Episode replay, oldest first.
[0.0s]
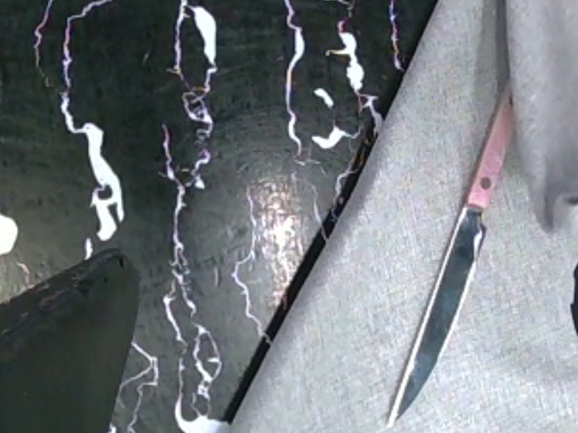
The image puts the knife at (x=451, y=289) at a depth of 0.388 m.
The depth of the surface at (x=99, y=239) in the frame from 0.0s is 0.350 m.
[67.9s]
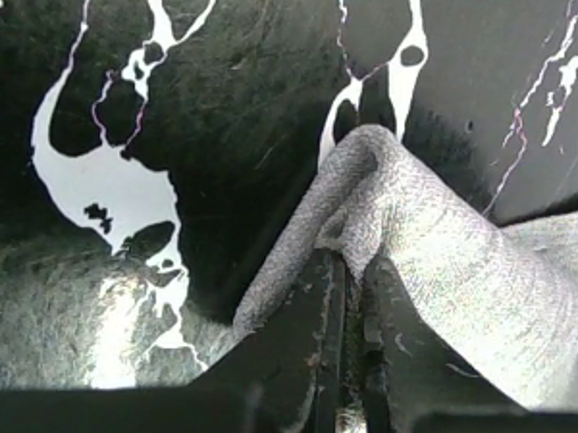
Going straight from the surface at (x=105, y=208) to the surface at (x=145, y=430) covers 0.088 m.
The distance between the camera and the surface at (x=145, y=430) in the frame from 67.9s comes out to 0.034 m.
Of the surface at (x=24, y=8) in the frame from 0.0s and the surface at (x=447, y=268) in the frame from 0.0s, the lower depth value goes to the surface at (x=24, y=8) in the frame from 0.0s.
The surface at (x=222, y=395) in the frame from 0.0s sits 0.369 m from the camera.
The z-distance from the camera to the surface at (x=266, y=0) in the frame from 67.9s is 0.116 m.
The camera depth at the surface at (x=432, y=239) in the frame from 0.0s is 0.382 m.
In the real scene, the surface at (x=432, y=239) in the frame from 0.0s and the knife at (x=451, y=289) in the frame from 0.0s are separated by 0.029 m, point to point.
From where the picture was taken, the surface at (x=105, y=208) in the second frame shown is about 0.119 m away.
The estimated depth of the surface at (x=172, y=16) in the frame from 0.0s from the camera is 0.348 m.
